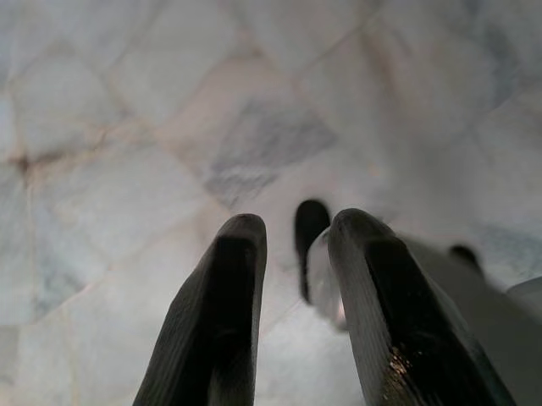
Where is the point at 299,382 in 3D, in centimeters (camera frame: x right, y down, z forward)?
(5.0, 34.3, 65.3)

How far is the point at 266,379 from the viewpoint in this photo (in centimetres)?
65.3

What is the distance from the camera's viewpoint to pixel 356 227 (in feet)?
0.283

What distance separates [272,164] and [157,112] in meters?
0.236

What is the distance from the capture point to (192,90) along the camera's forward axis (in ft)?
2.115

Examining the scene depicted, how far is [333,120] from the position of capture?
0.641m

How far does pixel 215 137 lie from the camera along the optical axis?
2.117ft

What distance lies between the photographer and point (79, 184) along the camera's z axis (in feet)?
2.150

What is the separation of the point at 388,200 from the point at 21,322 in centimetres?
74.4

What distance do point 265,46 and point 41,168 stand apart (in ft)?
1.592

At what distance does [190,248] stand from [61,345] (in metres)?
0.319

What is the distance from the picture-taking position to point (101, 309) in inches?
26.08

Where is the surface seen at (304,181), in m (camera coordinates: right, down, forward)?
(0.059, -0.039, 0.644)

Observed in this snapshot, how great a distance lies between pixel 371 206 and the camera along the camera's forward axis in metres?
0.644

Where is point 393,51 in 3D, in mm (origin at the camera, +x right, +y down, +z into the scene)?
(227, -285, 646)

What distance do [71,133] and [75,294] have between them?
31.1cm

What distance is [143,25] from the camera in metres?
0.649

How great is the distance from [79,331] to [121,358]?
9.6 centimetres
